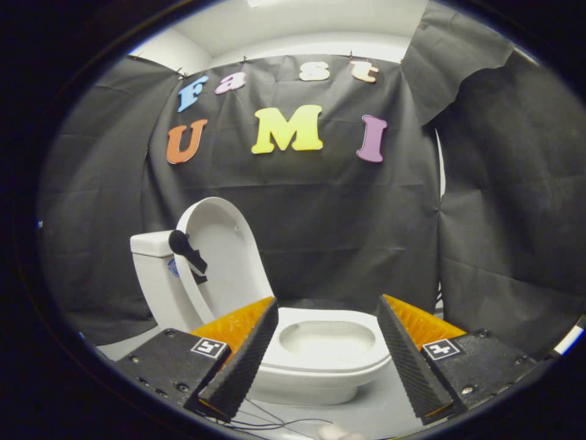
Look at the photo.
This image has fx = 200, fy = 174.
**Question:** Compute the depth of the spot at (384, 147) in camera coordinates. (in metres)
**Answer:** 0.768

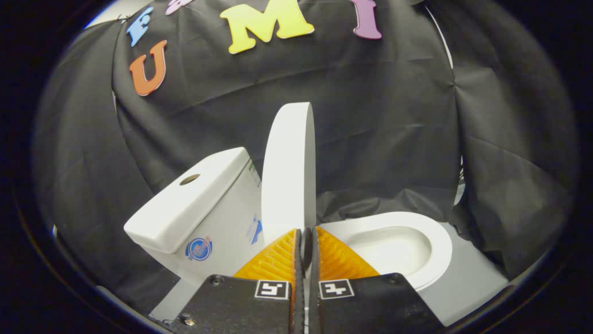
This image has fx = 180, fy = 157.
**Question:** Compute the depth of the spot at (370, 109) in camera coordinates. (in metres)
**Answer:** 0.786

